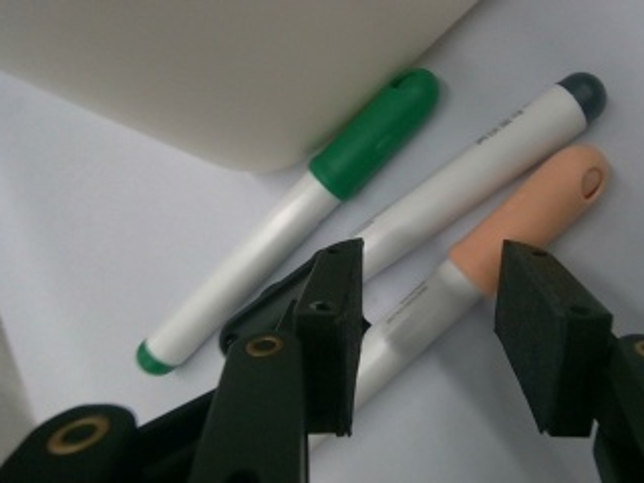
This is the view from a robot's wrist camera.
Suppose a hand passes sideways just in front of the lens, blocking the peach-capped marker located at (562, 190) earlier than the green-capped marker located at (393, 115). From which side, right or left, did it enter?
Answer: right
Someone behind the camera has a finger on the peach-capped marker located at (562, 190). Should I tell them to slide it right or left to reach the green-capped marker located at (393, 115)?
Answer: left
